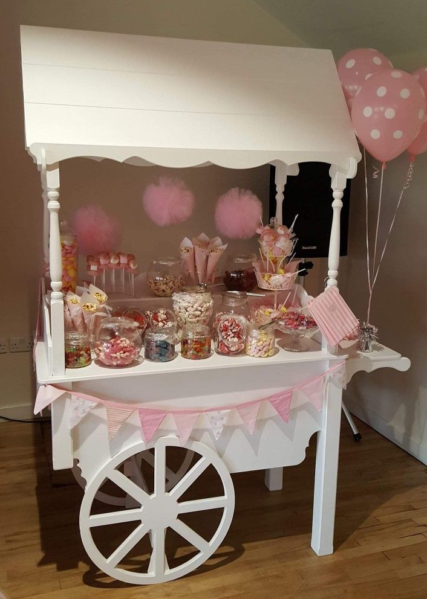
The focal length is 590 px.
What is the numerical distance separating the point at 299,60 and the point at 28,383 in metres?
2.28

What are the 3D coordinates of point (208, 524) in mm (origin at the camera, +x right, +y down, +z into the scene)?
(-19, 930, 2445)

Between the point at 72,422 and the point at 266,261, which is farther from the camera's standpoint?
the point at 266,261

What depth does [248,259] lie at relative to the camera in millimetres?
2460

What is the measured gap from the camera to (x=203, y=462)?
2032mm

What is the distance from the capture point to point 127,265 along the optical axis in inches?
90.5

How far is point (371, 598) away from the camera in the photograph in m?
2.05

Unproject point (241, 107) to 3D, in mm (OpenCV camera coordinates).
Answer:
(95, -649, 1998)

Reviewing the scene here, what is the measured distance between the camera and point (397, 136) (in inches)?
81.2

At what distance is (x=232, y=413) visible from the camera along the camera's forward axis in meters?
2.03

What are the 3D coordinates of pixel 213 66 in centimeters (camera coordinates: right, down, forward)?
(0, -81, 204)

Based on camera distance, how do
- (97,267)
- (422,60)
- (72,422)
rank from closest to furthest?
(72,422) → (97,267) → (422,60)

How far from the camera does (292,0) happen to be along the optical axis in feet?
9.91

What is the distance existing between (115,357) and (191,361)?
0.26 m

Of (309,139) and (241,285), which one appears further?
(241,285)

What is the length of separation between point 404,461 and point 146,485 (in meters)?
1.34

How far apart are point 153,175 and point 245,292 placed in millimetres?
1229

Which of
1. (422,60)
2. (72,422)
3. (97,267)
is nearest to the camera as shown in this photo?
(72,422)

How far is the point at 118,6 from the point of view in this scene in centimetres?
305

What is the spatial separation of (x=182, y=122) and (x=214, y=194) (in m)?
1.51

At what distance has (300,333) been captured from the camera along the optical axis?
6.93 ft

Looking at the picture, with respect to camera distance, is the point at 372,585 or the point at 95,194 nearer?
the point at 372,585

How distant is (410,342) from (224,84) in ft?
5.63
